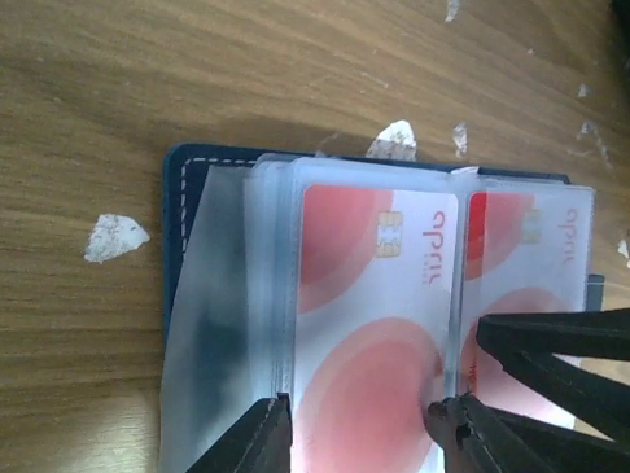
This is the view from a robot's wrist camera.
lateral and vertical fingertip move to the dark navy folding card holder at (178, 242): Left 39 mm; up 28 mm
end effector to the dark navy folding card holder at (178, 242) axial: 23 mm
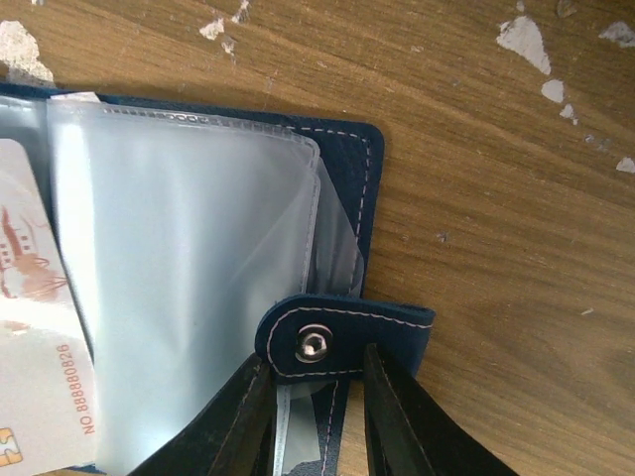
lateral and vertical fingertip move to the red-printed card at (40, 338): Left 66 mm; up 11 mm
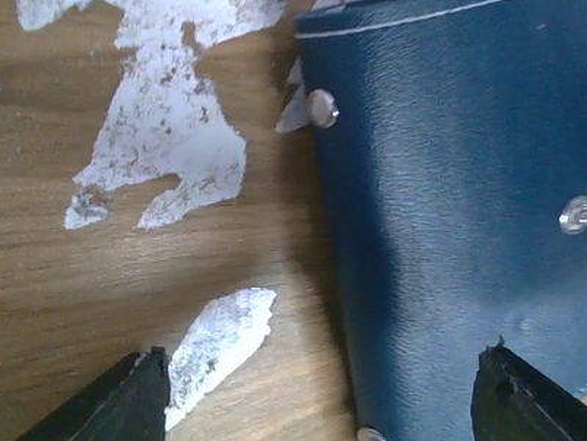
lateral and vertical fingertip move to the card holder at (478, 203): Right 30 mm; up 21 mm
